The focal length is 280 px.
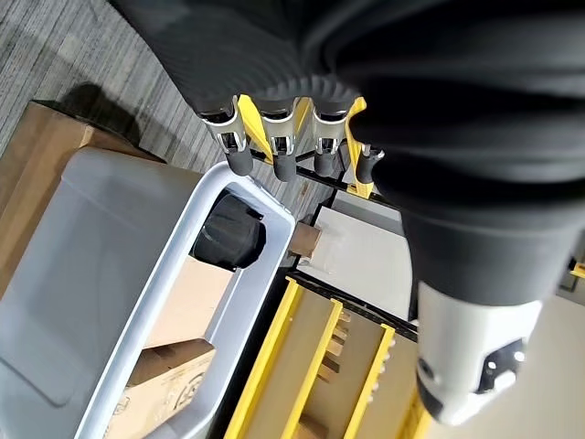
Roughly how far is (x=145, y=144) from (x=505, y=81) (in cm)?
73.4

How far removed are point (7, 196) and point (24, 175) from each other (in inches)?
1.73

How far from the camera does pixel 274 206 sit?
0.541 m

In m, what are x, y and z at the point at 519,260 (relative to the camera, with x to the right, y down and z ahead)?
(0.042, 0.005, 0.055)

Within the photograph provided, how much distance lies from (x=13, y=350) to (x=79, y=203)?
21.5 cm

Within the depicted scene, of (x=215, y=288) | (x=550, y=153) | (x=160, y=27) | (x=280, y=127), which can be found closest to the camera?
(x=550, y=153)

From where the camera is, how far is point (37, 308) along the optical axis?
38.2 cm

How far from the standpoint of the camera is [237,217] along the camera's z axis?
1.662 ft

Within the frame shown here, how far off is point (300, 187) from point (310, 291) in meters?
0.559

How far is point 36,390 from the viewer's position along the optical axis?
0.356 meters

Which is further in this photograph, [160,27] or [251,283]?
[251,283]

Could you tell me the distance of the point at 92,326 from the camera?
0.348 m

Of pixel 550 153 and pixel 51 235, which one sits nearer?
pixel 550 153

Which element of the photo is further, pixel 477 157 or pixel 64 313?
pixel 64 313

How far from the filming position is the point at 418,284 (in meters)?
0.074

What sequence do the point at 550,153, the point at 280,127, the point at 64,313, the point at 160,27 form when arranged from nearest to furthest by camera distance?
the point at 550,153 → the point at 160,27 → the point at 280,127 → the point at 64,313

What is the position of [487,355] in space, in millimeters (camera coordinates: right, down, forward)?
(45, 28, 68)

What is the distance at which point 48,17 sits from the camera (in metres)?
0.428

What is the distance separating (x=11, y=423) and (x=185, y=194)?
14.63 inches

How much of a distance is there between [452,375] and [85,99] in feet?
2.198

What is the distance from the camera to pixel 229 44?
69mm

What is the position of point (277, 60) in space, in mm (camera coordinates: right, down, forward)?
(-5, -44, 72)

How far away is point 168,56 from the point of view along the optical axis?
3.03 inches
